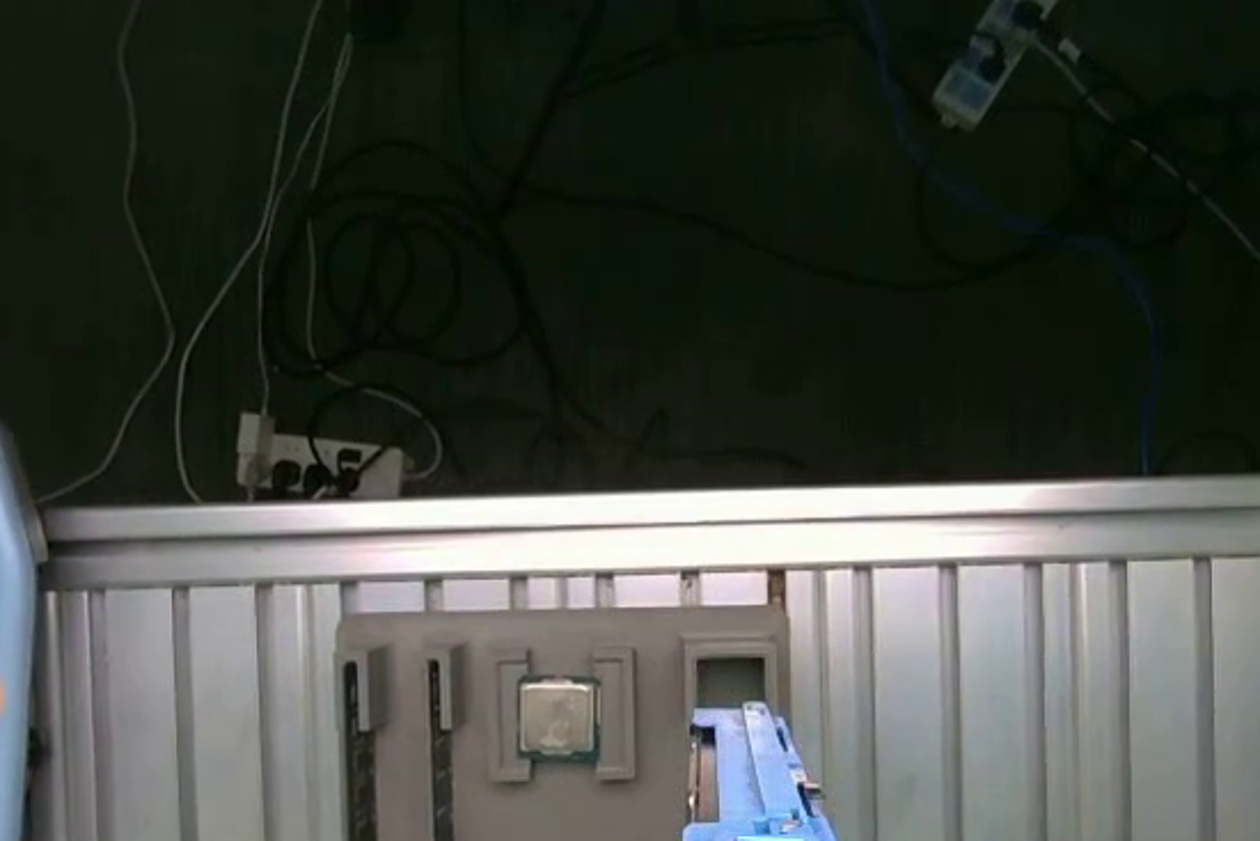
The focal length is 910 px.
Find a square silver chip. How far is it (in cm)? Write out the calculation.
Location: (555, 709)
Edges: (558, 677), (558, 759)
Size in the image = 759 − 677 = 82 px
Actual size ≈ 3.7 cm
Distance from the camera = focal length × actual size ÷ size in the image = 910 × 3.7 ÷ 82 = 41.1 cm
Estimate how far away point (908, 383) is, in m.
1.250
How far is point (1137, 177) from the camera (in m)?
1.242
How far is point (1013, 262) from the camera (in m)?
1.246
